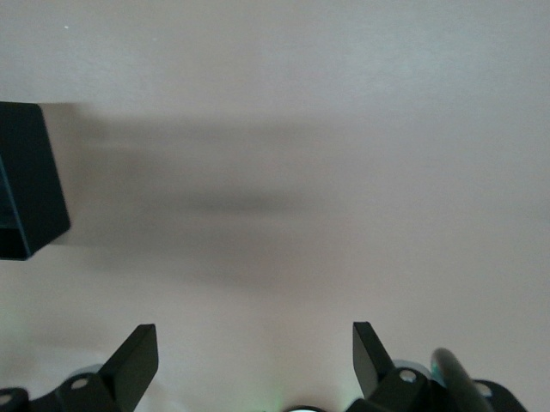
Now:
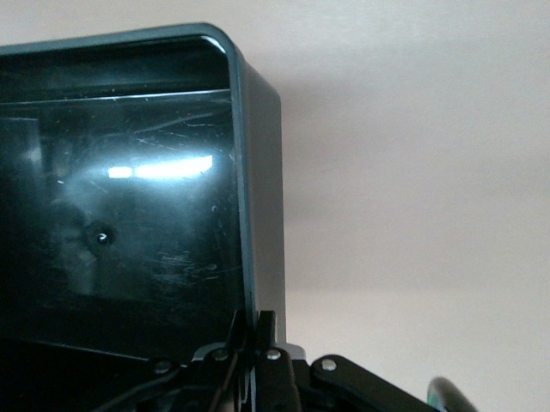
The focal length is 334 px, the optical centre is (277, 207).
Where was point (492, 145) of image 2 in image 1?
out of view
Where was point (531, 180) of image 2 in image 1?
out of view
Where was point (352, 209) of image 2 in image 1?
[442, 199]
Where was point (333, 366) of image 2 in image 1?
on the gripper
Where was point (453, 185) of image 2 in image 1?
[521, 191]
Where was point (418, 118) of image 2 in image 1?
[503, 138]
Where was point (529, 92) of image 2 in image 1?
out of view
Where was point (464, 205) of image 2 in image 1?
[528, 207]
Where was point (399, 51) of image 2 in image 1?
[497, 90]
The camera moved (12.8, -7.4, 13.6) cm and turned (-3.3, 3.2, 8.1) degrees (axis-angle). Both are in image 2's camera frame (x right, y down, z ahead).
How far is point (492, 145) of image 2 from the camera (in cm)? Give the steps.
Match in image 1: out of view, so can't triangulate
Estimated depth: about 32.4 cm
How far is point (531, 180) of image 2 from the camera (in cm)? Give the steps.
Match in image 1: out of view, so can't triangulate
Estimated depth: about 33.5 cm
